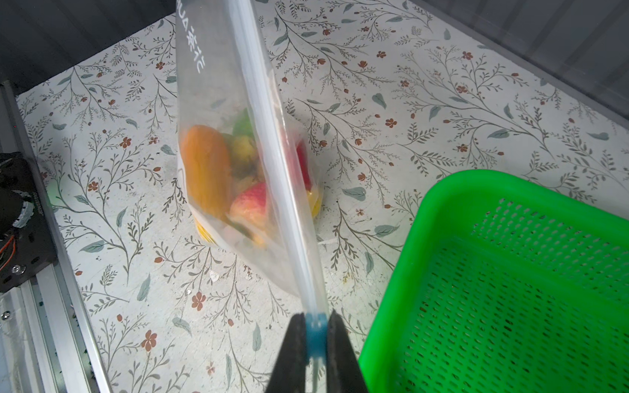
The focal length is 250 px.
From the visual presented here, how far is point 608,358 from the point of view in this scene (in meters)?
0.258

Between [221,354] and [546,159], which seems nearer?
[221,354]

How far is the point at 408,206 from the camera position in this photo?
1.099 feet

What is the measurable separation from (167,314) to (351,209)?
0.831 ft

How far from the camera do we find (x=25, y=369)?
0.300m

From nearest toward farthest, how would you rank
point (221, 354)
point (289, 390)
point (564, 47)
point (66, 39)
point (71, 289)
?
point (289, 390), point (221, 354), point (71, 289), point (564, 47), point (66, 39)

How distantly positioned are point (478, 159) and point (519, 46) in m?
0.253

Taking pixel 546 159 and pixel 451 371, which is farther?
pixel 546 159

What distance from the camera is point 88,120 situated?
0.435 metres

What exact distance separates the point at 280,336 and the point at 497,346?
232 millimetres

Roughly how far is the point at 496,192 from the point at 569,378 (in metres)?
0.190

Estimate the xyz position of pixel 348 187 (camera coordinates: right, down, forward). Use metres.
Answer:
(0.047, -0.012, 0.351)

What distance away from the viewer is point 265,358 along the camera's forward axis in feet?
0.933

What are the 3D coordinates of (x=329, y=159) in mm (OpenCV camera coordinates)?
(22, -51, 370)

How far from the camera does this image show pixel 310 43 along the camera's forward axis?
0.465 metres

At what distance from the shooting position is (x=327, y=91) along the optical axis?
41.9 centimetres

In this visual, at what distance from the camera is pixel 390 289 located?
21.3 cm

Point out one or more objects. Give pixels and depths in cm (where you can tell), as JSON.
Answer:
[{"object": "food", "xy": [221, 177]}, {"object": "empty green perforated basket", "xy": [535, 297], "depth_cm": 28.3}, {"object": "small blue slider", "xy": [316, 337], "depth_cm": 8.7}, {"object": "zipper", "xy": [271, 142]}]
